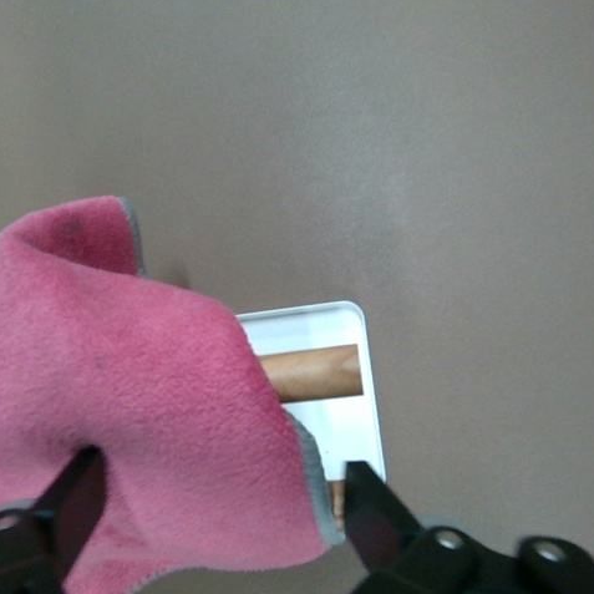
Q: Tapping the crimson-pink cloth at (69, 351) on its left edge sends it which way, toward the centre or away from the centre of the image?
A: toward the centre
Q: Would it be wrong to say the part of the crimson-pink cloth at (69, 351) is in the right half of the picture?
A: yes
